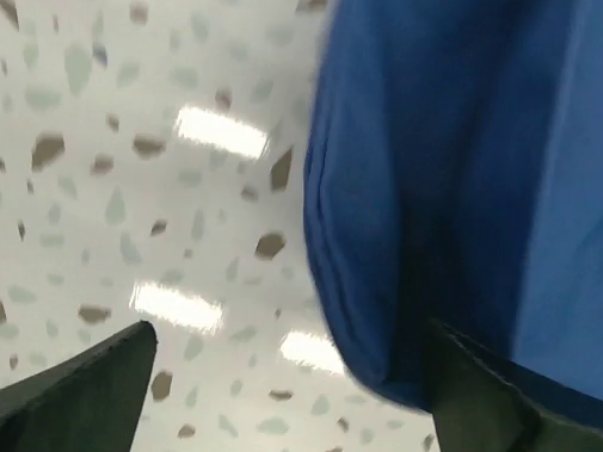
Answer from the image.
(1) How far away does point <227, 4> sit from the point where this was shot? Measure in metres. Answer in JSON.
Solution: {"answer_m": 0.269}
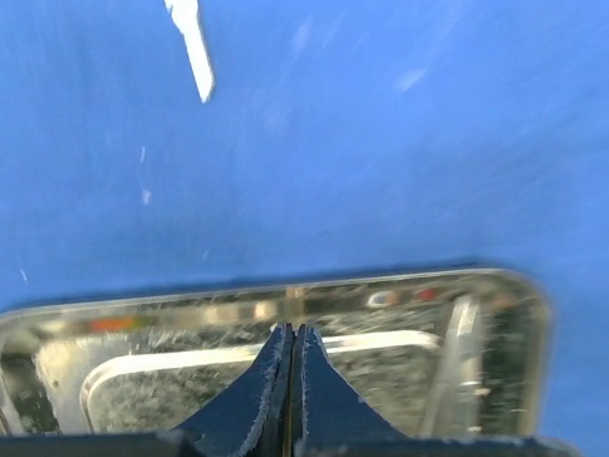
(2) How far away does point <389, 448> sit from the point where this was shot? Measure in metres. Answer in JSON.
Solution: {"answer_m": 0.032}
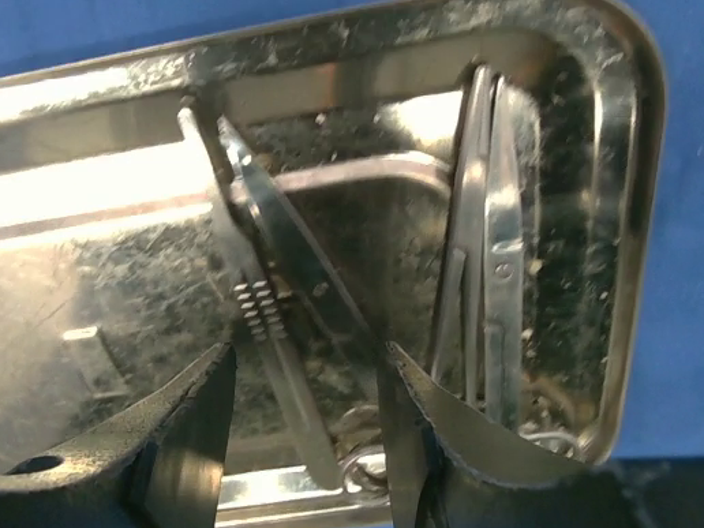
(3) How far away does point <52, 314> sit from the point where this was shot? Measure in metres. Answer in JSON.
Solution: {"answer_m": 0.145}
